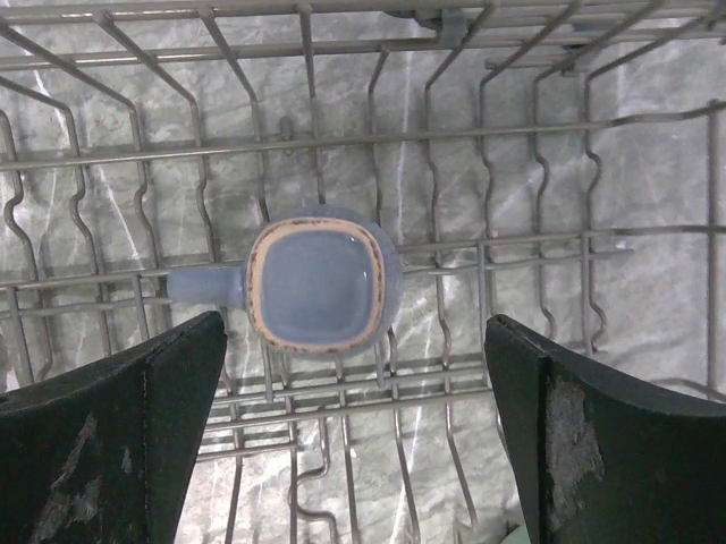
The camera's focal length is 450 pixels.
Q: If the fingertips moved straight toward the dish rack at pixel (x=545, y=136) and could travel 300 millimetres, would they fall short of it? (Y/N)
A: N.
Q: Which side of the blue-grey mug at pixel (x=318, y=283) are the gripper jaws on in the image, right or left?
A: Right.
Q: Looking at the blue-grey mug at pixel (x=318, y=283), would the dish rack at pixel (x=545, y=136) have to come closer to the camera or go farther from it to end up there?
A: Closer.
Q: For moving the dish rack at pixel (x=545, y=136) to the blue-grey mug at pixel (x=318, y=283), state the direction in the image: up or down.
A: Down.
